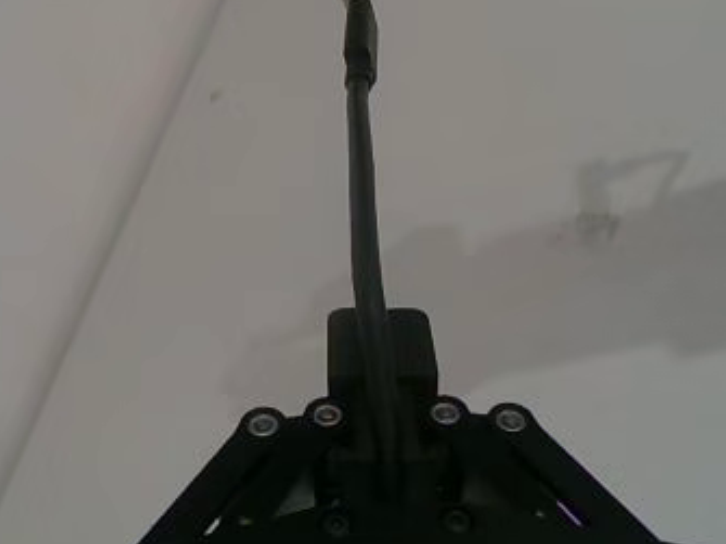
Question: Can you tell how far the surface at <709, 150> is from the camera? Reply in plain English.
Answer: The surface at <709, 150> sits 32.8 centimetres from the camera.

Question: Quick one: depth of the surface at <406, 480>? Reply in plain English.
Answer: In camera coordinates, the surface at <406, 480> has a depth of 14.8 centimetres.

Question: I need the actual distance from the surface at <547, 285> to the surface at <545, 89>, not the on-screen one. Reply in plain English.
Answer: The surface at <545, 89> lies at a distance from the surface at <547, 285> of about 10.4 centimetres.

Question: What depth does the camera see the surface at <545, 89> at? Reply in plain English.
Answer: Measured from the camera, the surface at <545, 89> is 38.4 centimetres away.

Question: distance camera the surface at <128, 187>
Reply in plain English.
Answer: The surface at <128, 187> sits 55.3 centimetres from the camera.

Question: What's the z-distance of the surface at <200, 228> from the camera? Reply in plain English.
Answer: Looking through the camera, the surface at <200, 228> is about 46.1 centimetres away.

